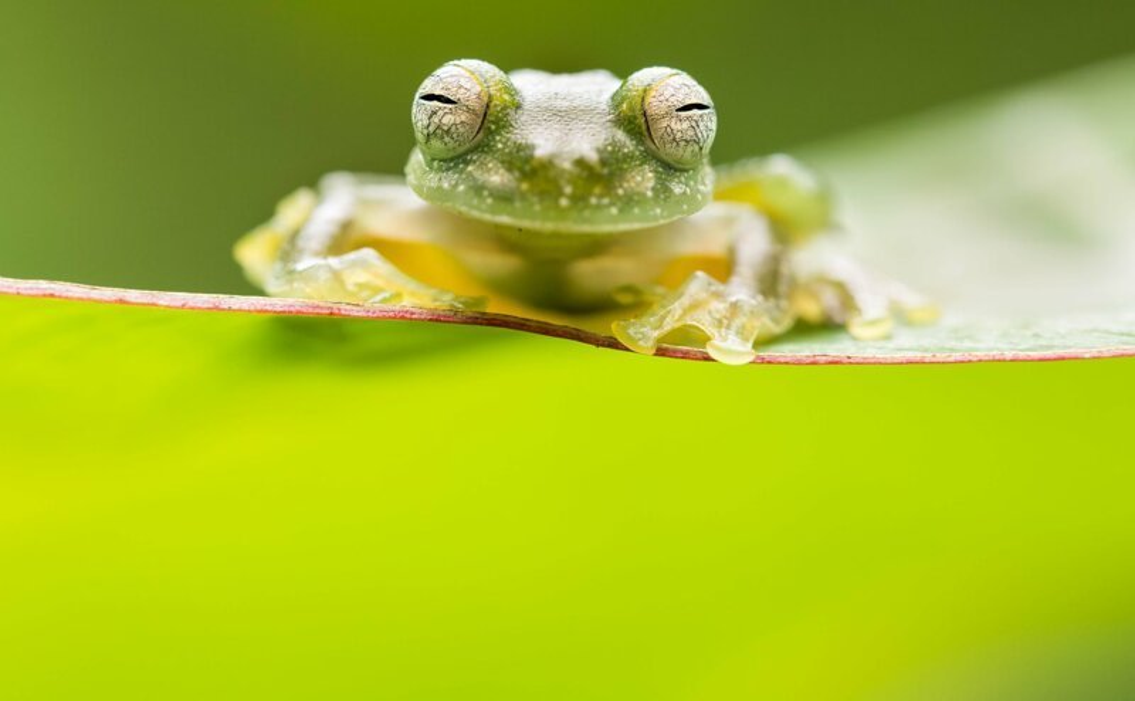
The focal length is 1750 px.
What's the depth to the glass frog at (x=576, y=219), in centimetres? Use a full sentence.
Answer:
Looking through the camera, the glass frog at (x=576, y=219) is about 4.4 cm away.
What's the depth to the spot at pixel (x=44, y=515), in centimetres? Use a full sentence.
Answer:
Looking through the camera, the spot at pixel (x=44, y=515) is about 3.5 cm away.
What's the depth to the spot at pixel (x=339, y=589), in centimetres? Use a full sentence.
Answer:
Looking through the camera, the spot at pixel (x=339, y=589) is about 3.6 cm away.
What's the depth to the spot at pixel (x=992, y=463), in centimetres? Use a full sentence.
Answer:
Looking through the camera, the spot at pixel (x=992, y=463) is about 3.7 cm away.
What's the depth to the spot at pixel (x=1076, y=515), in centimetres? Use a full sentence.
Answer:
Looking through the camera, the spot at pixel (x=1076, y=515) is about 3.7 cm away.
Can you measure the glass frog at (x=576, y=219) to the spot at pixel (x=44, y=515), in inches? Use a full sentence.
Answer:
The 3D distance between the glass frog at (x=576, y=219) and the spot at pixel (x=44, y=515) comes to 0.6 in.
